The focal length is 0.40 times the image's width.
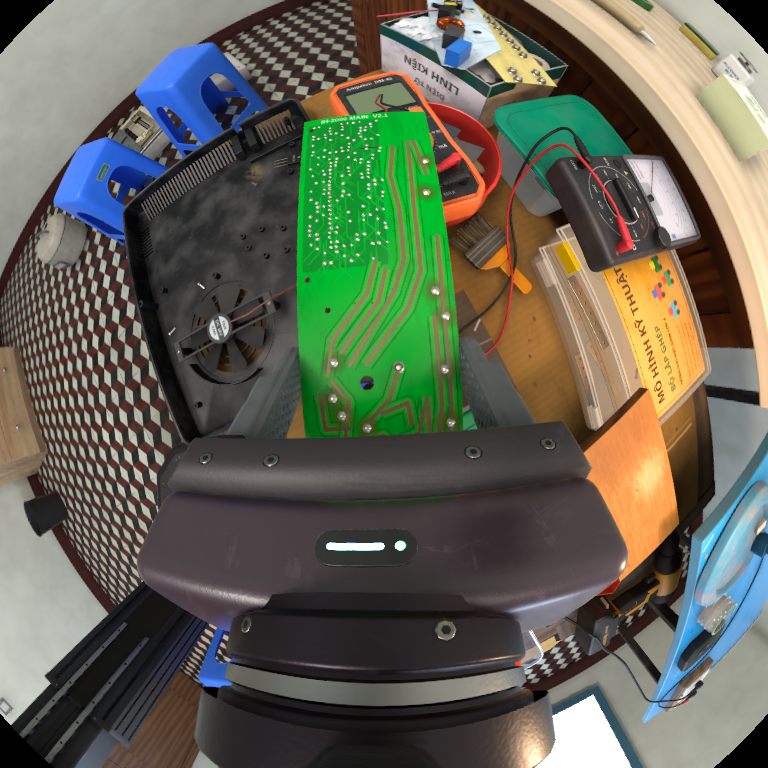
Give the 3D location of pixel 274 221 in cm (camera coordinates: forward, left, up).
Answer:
(32.2, 13.5, 20.0)

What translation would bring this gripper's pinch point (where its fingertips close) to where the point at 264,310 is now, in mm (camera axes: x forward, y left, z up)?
(168, 137, 72)

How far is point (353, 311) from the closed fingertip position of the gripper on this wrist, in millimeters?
29

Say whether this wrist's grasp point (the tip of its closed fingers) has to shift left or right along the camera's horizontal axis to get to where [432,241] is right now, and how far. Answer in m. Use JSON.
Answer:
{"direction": "right", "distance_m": 0.028}

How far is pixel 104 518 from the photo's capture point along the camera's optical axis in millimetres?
1047

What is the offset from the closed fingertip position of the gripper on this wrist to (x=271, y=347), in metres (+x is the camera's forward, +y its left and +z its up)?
(0.173, 0.128, 0.028)

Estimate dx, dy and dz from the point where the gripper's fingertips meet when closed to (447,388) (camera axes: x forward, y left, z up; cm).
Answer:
(-1.2, -3.4, -1.6)

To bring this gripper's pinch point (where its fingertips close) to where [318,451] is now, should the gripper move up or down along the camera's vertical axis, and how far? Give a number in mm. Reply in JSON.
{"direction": "down", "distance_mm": 31}

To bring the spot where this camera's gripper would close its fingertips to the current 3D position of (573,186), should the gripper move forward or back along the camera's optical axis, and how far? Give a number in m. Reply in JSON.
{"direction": "forward", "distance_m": 0.032}

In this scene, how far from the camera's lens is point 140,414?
3.213 ft

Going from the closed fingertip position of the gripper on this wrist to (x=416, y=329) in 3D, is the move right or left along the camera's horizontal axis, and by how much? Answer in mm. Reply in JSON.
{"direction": "right", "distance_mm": 19}

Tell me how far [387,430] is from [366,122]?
0.640 feet

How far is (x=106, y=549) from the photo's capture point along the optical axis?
107.2 centimetres

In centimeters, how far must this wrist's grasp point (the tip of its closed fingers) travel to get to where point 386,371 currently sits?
1.4

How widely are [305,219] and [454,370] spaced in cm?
11.7

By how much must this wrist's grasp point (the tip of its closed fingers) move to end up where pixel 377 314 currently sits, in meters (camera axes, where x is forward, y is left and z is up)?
(-0.012, 0.001, 0.021)

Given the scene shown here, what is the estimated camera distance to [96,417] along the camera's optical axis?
39.04 inches

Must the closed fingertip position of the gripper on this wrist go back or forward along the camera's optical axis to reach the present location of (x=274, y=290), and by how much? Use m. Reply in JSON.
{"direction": "forward", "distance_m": 0.167}

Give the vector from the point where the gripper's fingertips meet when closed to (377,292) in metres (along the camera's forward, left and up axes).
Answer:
(-0.012, 0.001, 0.032)

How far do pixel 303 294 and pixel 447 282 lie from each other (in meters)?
0.075
